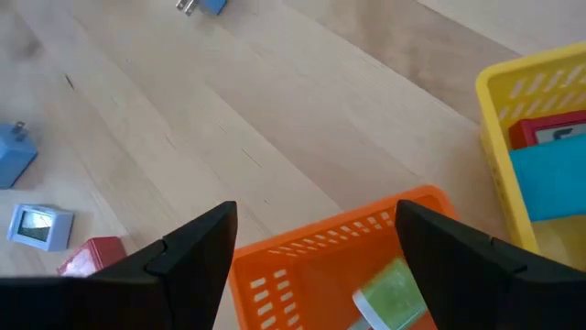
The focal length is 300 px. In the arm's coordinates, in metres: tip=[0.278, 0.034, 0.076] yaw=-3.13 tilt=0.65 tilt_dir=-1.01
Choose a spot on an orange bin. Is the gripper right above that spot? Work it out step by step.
Orange bin: pixel (299, 271)
Going straight down, the gripper lands at: (340, 215)
Gap right in the image: about -0.041 m
Gap up in the image: about -0.037 m
Image right, in the arm's axes = (cos(yaw), sin(yaw)) = (cos(-3.13), sin(-3.13)) = (-1.000, -0.012)
Image up, in the arm's axes = (-sin(yaw), cos(yaw)) = (0.012, -1.000)
Move = gap right * image right + gap up * image up = -0.041 * (-1.000, -0.012) + (-0.037) * (0.012, -1.000) = (0.041, 0.037) m
Target = tip + move = (0.278, 0.034) + (0.041, 0.037) = (0.319, 0.071) m
Distance to move = sqrt(0.041^2 + 0.037^2) = 0.055 m
Lined up (within 0.02 m)? 0.055 >= 0.02, so no
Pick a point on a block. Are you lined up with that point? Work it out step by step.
Block: pixel (16, 145)
Going straight down, the gripper lands at: (340, 215)
Gap right in the image: about -0.342 m
Gap up in the image: about 0.071 m
Image right, in the arm's axes = (cos(yaw), sin(yaw)) = (cos(-3.13), sin(-3.13)) = (-1.000, -0.012)
Image up, in the arm's axes = (-sin(yaw), cos(yaw)) = (0.012, -1.000)
Move = gap right * image right + gap up * image up = -0.342 * (-1.000, -0.012) + 0.071 * (0.012, -1.000) = (0.343, -0.067) m
Target = tip + move = (0.278, 0.034) + (0.343, -0.067) = (0.621, -0.033) m
Distance to move = sqrt(0.343^2 + (-0.067)^2) = 0.349 m
Lined up (within 0.02 m)? 0.349 >= 0.02, so no
